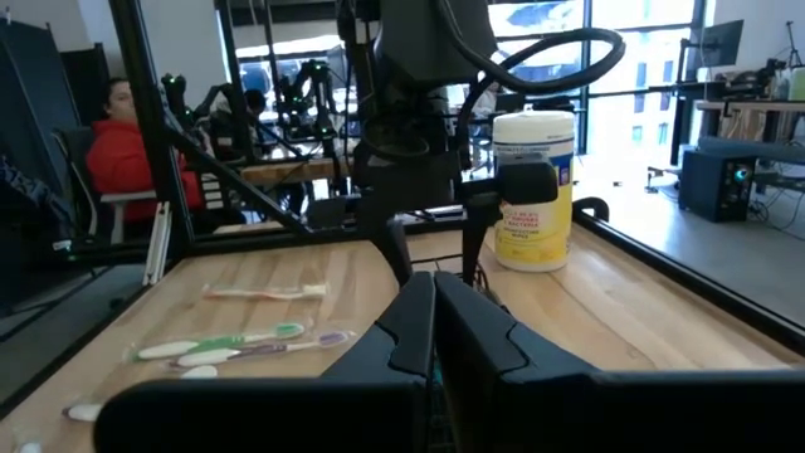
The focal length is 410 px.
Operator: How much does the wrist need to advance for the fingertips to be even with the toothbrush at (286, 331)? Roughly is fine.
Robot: It's 30 centimetres.
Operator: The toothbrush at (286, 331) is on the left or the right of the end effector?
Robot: The answer is left.
